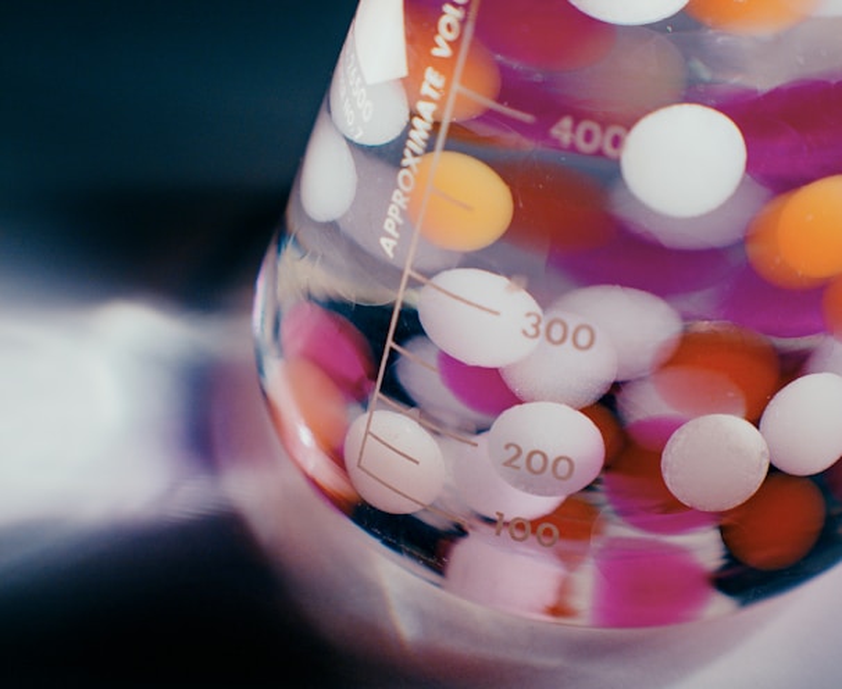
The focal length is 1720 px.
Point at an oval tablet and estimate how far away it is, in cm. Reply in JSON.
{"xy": [478, 317], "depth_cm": 18.5}
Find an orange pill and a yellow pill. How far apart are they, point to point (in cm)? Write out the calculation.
Orange pill: at (731, 361), depth ≈ 18.4 cm
Yellow pill: at (459, 202), depth ≈ 18.5 cm
Gap in the image plane ≈ 3.4 cm
Depth gap = 18.5 - 18.4 = 0.1 cm
Straight-line distance = sqrt(gap in the image plane^2 + depth gap^2) = sqrt(3.4^2 + 0.1^2) = 3.4 cm
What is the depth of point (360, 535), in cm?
21.1
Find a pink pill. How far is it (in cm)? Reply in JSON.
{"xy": [648, 584], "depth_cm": 19.8}
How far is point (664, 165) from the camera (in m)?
0.17
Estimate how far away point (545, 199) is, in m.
0.18
